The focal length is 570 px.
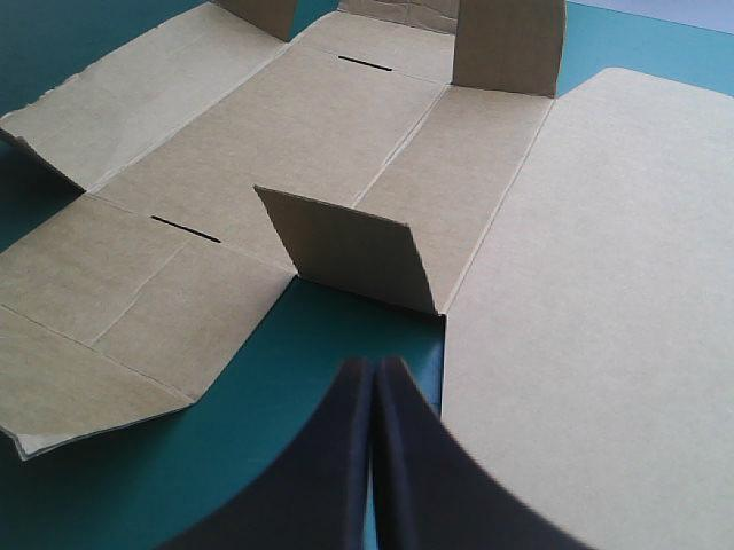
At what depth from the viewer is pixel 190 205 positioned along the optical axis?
0.406 metres

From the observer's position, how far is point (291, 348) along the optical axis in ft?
1.066

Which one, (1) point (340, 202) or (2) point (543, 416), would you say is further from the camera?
(1) point (340, 202)

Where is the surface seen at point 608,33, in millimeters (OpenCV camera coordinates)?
(267, -236, 629)

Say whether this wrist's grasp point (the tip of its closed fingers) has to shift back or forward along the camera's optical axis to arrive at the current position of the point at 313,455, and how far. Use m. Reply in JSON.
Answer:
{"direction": "back", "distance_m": 0.042}

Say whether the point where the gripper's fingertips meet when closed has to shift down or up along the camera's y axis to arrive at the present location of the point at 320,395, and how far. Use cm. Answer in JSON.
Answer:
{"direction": "down", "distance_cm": 4.7}

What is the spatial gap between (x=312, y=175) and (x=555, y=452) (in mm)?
257

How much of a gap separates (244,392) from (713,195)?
14.76 inches

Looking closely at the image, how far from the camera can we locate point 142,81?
520 millimetres

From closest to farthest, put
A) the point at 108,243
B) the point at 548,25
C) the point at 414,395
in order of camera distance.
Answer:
1. the point at 414,395
2. the point at 108,243
3. the point at 548,25

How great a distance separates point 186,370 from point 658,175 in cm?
37.9

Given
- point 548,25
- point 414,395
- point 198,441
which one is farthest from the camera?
point 548,25

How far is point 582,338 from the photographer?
336 mm

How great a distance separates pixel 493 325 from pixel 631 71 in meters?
0.371

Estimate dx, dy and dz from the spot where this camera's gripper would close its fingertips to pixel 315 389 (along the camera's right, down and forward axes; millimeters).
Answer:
(-28, 44, 185)

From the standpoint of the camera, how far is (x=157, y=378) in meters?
0.308

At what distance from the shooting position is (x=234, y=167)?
1.441 ft

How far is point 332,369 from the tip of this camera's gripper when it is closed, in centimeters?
19.8

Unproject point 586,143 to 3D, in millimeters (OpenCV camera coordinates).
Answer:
(186, -88, 479)

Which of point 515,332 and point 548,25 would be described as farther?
point 548,25

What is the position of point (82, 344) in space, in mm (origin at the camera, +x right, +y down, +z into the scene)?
(-159, 54, 321)

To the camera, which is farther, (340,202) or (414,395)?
(340,202)

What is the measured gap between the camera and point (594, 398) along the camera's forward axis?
1.012 ft

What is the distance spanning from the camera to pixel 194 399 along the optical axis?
300 millimetres

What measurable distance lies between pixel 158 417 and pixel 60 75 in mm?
370

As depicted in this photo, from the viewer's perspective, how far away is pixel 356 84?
0.536m

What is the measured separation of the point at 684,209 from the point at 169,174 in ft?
1.263
